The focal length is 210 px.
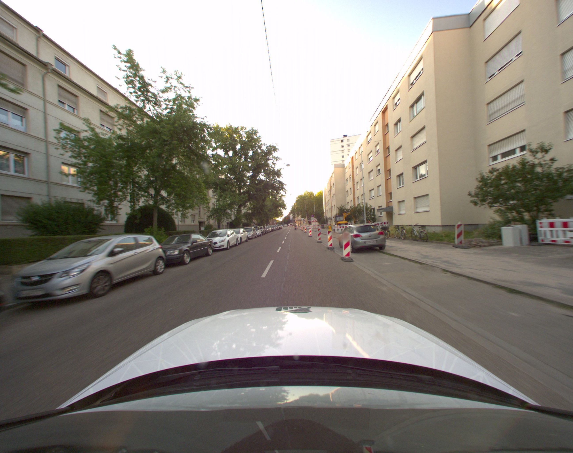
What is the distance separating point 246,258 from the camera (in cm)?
1011

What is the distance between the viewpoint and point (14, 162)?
14.0 metres

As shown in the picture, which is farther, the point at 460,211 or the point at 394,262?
the point at 460,211

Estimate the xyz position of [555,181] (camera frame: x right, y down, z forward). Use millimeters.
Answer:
(11911, -1944, 9623)

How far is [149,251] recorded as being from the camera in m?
7.04

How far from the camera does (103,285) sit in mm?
5219

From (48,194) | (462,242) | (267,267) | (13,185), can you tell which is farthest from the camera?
(48,194)

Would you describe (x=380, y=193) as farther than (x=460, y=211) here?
Yes

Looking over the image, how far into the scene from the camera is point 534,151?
406 inches

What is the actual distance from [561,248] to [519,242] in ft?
4.57

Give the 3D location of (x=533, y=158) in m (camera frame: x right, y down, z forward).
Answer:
(13.27, -3.60, 11.72)

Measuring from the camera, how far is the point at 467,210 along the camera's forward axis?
1564cm

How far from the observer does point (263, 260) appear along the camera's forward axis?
950 centimetres

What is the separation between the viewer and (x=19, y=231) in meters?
14.0

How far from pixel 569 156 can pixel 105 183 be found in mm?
24597

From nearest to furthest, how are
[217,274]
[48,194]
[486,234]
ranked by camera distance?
[217,274], [486,234], [48,194]

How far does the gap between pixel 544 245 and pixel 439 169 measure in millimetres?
8346

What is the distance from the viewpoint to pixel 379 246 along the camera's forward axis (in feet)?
34.1

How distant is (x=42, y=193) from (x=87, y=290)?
1724cm

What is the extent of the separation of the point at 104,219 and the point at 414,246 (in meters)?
19.1

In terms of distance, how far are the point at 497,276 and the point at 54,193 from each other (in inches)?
1007

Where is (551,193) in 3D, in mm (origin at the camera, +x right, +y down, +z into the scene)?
(11124, -1341, 9130)

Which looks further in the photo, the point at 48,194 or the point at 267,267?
the point at 48,194
